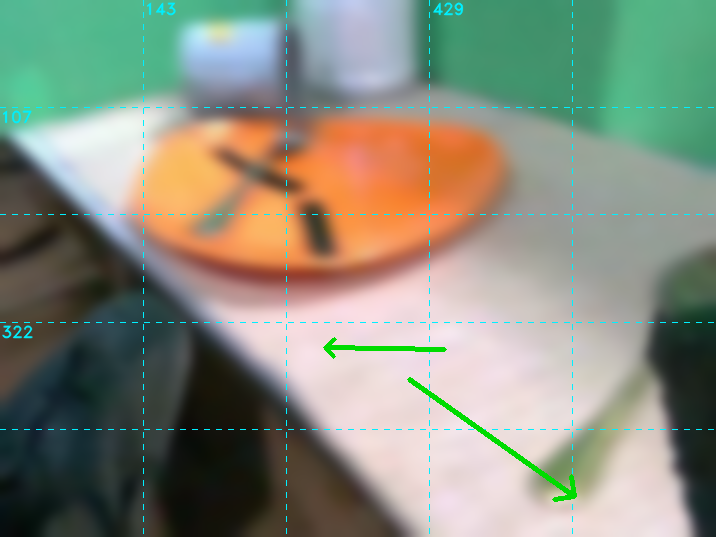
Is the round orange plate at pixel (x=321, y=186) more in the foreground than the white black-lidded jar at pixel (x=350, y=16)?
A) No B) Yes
B) Yes
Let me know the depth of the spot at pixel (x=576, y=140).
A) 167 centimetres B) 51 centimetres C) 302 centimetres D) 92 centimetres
B) 51 centimetres
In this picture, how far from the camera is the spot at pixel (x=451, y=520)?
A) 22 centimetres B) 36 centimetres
A) 22 centimetres
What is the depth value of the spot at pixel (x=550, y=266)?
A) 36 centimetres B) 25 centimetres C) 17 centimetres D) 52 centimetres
A) 36 centimetres
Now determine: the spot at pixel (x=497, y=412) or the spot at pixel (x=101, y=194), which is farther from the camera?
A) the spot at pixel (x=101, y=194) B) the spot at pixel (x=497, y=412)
A) the spot at pixel (x=101, y=194)
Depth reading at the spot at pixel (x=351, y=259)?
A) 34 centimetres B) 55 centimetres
A) 34 centimetres
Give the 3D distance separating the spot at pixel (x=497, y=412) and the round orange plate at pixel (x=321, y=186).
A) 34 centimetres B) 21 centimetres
B) 21 centimetres
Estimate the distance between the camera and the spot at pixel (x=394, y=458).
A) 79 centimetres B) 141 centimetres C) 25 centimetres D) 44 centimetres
C) 25 centimetres
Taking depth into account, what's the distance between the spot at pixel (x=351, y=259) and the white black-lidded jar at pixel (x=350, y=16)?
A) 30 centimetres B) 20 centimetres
A) 30 centimetres
